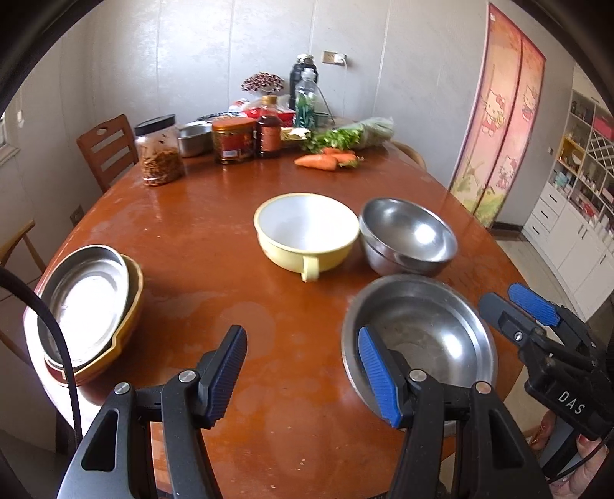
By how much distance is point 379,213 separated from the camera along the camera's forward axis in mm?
267

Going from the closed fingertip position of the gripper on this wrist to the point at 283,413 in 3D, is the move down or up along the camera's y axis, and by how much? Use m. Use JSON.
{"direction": "down", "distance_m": 0.076}

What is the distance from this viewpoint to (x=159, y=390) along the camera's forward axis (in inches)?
2.66

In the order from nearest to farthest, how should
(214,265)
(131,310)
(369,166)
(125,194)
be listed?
(131,310)
(214,265)
(125,194)
(369,166)

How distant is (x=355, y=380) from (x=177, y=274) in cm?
21.8

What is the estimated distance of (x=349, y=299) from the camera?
0.239 meters

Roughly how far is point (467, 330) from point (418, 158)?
31.16 inches

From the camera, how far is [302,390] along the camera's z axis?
0.170 meters

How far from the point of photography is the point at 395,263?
211 millimetres

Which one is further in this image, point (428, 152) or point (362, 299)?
point (428, 152)

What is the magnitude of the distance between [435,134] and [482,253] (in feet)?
4.426

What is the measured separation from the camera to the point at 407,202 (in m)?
0.271

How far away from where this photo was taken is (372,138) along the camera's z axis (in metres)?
0.593

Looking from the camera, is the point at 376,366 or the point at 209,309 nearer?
the point at 376,366

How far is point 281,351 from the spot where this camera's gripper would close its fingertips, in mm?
75

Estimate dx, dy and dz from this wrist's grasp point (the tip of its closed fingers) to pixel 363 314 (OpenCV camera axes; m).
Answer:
(0.048, 0.003, 0.053)

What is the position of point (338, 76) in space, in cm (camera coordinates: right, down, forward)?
(17.5, -99.9, 91.8)

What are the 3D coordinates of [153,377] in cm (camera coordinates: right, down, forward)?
(-13.2, 9.5, 15.9)

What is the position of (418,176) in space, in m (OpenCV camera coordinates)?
(0.293, -0.237, 0.527)

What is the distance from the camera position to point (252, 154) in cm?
49.2

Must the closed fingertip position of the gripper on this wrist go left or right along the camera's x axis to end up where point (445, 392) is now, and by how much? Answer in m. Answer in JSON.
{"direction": "right", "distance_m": 0.052}

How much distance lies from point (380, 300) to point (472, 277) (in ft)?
0.638

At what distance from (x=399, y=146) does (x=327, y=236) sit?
2.592 feet

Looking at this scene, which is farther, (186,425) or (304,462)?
(304,462)

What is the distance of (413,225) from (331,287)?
5.23 inches

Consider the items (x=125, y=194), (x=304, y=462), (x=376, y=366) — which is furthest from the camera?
(x=125, y=194)

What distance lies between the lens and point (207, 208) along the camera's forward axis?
0.343m
